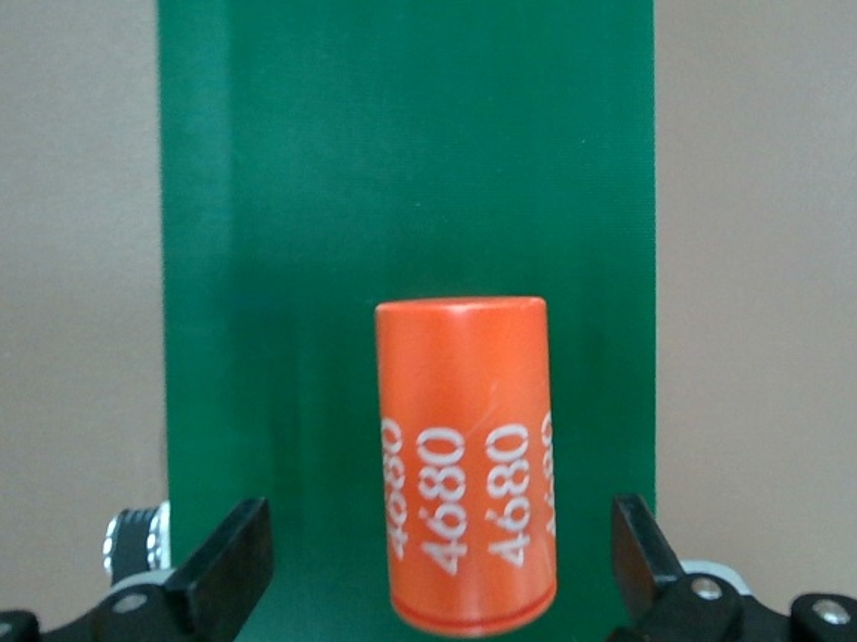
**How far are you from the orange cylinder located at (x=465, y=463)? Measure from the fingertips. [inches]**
2.1 inches.

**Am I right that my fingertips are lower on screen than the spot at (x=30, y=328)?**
Yes.

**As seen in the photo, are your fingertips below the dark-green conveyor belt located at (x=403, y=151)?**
Yes.

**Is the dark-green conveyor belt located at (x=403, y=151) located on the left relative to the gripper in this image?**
Yes.

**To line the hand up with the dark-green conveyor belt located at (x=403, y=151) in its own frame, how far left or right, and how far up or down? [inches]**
0.5 inches to the left; 4.1 inches up.

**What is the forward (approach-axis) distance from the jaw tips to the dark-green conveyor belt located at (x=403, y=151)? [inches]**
0.7 inches.

